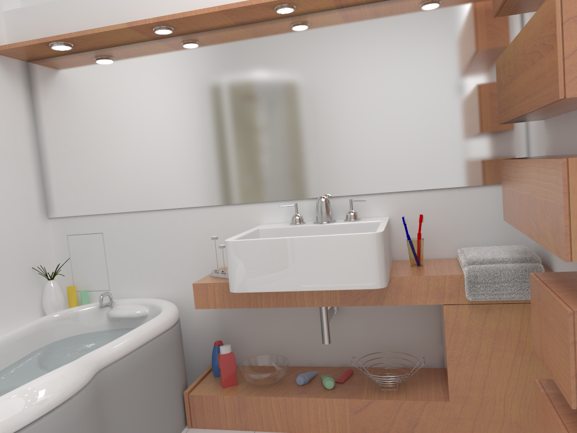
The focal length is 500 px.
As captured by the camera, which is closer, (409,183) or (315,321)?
(409,183)

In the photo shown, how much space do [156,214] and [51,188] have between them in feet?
2.19

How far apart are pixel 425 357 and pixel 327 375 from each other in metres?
0.49

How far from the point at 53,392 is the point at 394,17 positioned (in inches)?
80.1

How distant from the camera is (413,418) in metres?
2.13

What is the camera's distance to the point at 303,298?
2197mm

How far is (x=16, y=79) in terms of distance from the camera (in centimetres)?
272

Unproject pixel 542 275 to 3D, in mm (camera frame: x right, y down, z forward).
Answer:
(781, 183, 1538)

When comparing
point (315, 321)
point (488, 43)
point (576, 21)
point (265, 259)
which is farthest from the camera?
point (315, 321)

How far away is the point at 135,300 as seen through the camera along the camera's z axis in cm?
271

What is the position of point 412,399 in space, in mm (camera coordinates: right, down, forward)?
(530, 783, 2140)

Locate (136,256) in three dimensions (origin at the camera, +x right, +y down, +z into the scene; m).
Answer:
(-0.85, 0.22, 2.78)

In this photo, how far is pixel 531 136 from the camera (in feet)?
7.09

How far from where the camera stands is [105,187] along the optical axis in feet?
9.10

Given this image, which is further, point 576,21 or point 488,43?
point 488,43

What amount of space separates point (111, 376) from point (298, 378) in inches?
34.3

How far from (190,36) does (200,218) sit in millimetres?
936

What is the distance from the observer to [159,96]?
2636mm

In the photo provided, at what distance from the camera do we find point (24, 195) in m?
2.72

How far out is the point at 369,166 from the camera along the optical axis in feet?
7.90

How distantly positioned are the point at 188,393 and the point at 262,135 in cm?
131

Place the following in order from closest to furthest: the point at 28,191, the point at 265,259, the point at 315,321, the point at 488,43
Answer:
the point at 265,259 → the point at 488,43 → the point at 315,321 → the point at 28,191

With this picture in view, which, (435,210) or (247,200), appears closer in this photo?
(435,210)
